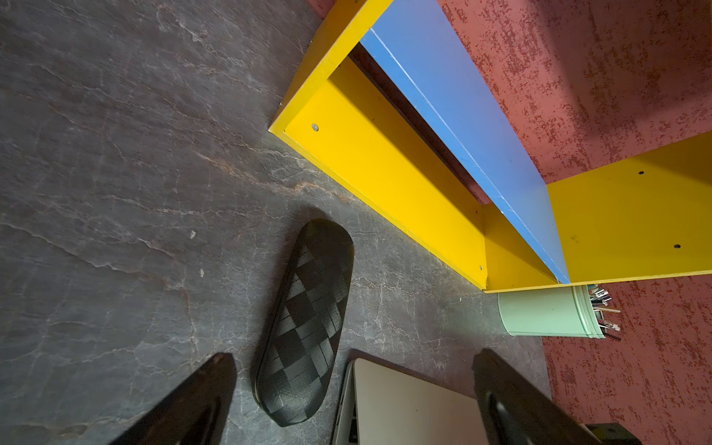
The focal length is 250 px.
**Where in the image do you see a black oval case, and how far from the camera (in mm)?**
(308, 327), 200 mm

